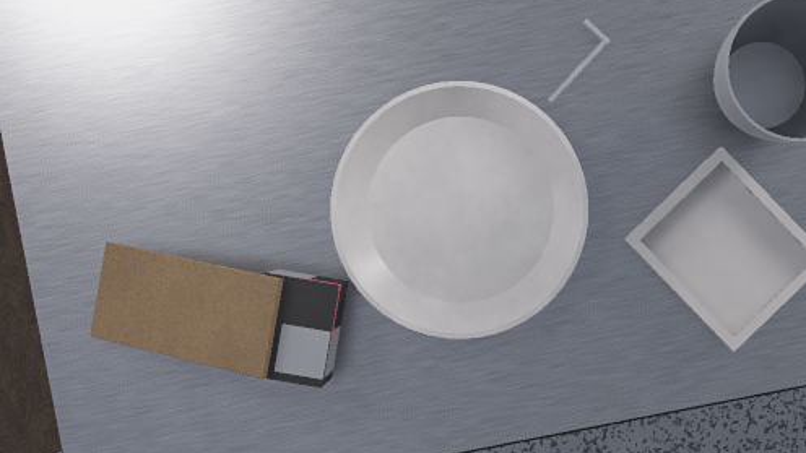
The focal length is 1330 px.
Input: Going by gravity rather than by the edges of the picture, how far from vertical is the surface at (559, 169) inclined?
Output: ~50 degrees
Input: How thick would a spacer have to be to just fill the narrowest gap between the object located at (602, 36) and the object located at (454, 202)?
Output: ~2.0 cm
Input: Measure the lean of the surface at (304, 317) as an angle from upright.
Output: ~90 degrees
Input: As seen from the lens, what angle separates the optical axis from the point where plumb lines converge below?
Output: ~5 degrees
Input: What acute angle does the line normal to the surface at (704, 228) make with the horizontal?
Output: ~90 degrees
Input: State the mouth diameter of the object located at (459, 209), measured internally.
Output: ~16.7 cm
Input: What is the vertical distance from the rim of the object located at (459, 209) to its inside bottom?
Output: ~1.7 cm
